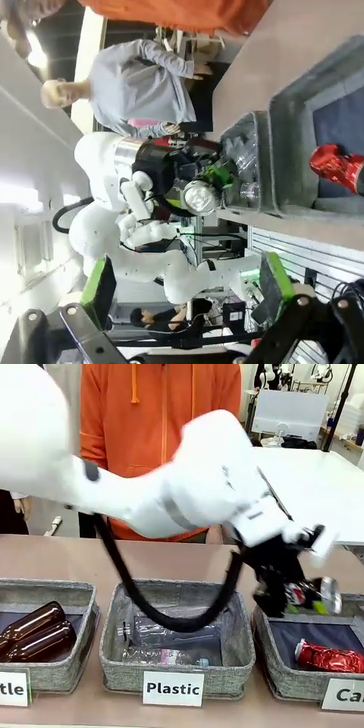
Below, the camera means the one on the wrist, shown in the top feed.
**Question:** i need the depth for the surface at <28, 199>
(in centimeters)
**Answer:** 283.2 cm

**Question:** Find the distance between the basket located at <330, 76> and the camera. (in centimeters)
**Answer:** 35.8 cm

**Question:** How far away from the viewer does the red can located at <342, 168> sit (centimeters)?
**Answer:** 34.1 cm

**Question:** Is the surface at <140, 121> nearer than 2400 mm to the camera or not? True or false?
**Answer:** true

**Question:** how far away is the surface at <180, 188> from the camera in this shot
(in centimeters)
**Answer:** 48.9 cm

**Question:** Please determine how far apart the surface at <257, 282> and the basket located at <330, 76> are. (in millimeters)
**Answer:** 876 mm

